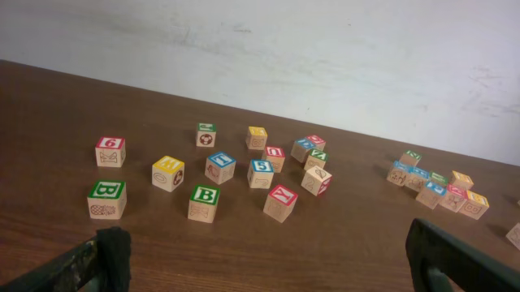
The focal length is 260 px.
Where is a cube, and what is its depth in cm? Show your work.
Pixel: (280, 202)
Edges: (272, 217), (288, 188)
Apparent size = sqrt((288 - 272)^2 + (217 - 188)^2) = 33 px
Real size: about 4.2 cm
Depth = focal length * real size / apparent size = 260 * 4.2 / 33 = 33.1 cm
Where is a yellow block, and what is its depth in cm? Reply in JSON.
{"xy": [168, 165], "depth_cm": 34.1}
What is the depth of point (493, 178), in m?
0.59
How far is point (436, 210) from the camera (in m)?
0.44
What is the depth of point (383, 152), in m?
0.59
